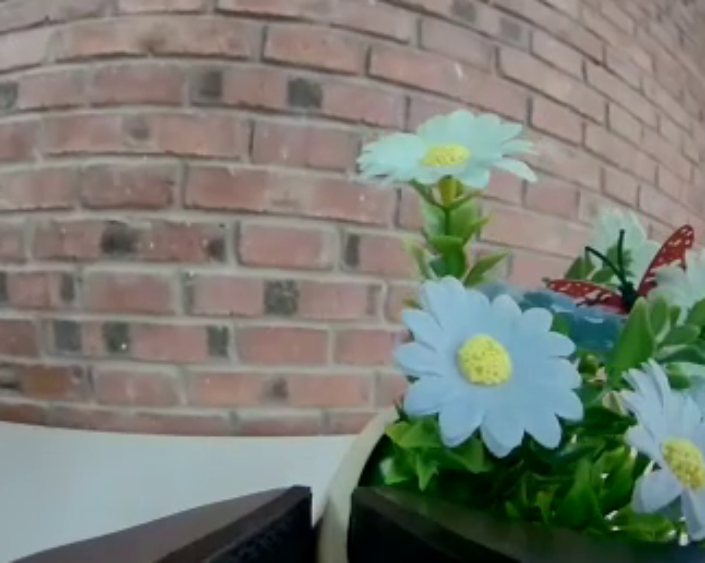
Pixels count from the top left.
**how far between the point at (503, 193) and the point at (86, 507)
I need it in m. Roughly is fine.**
It comes to 0.60 meters.

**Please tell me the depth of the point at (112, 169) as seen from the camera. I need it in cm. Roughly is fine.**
Roughly 31 centimeters.

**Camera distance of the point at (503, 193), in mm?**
Its depth is about 442 millimeters.

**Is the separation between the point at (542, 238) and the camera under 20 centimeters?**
No.

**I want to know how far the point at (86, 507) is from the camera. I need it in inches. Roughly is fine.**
It's roughly 8 inches from the lens.

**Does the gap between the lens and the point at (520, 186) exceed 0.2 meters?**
Yes.

